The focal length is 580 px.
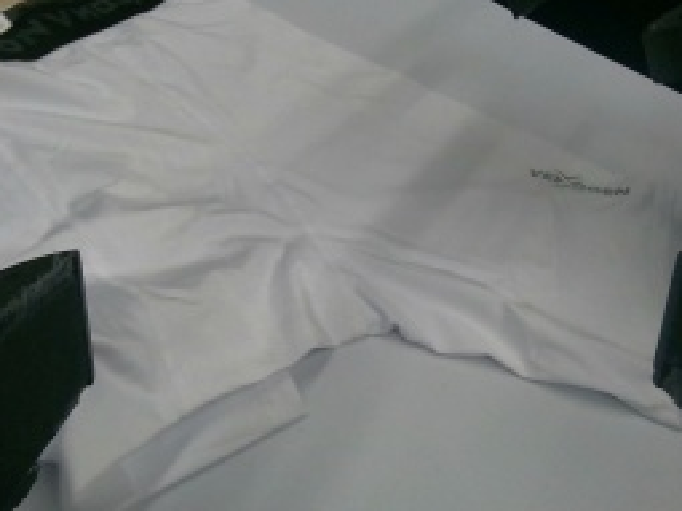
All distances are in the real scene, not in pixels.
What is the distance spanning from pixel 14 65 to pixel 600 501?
0.385 metres

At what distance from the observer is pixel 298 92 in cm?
39.3

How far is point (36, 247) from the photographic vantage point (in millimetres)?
273

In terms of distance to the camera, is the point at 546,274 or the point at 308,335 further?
the point at 546,274

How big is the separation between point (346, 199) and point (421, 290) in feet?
0.231

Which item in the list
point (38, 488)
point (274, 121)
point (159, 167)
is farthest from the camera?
point (274, 121)

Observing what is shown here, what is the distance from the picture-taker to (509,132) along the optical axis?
0.418 meters

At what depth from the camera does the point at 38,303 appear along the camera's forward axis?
0.072 metres

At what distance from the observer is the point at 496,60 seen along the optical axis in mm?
479

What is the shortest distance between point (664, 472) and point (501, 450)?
8.2cm

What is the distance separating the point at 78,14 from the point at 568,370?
1.219ft

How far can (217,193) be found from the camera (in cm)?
31.8

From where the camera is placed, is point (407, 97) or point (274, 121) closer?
point (274, 121)

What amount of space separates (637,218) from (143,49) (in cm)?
34.9

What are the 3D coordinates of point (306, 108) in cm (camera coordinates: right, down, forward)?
(-2.4, -9.8, 38.4)

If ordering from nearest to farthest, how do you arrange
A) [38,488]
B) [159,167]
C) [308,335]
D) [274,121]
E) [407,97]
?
[38,488], [308,335], [159,167], [274,121], [407,97]

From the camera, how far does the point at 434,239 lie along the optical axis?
33.6cm

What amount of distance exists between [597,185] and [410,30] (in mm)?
198

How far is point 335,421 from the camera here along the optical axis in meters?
0.258

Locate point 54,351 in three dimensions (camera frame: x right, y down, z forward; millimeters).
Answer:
(-38, 13, 76)

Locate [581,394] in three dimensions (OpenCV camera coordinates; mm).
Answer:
(120, 69, 296)

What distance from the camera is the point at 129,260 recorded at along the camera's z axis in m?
0.279

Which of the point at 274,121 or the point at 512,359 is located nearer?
the point at 512,359
